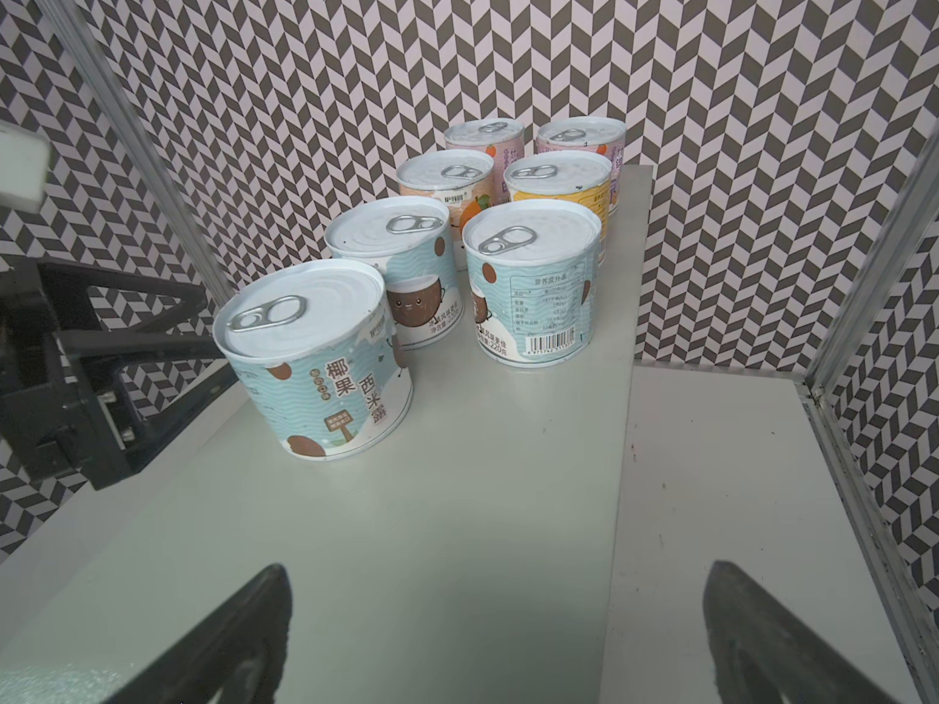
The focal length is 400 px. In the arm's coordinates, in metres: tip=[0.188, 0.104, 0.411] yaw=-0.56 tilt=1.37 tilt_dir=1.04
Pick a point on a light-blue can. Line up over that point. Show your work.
Light-blue can: pixel (313, 354)
Spot straight below the gripper: (512, 677)
Offset right in the picture: about -0.069 m
Offset up in the picture: about 0.089 m
Picture right, in the arm's axes = (cos(yaw), sin(yaw)) = (cos(-0.56), sin(-0.56)) = (0.847, -0.531)
Picture up, in the arm's axes = (-sin(yaw), cos(yaw)) = (0.531, 0.847)
Move = offset right * picture right + offset up * picture up = -0.069 * (0.847, -0.531) + 0.089 * (0.531, 0.847) = (-0.011, 0.112) m
Goal = tip + move = (0.188, 0.104) + (-0.011, 0.112) = (0.177, 0.216) m
Distance to move = sqrt((-0.011)^2 + 0.112^2) = 0.113 m
Lined up already (within 0.02 m)? 0.113 >= 0.02, so no
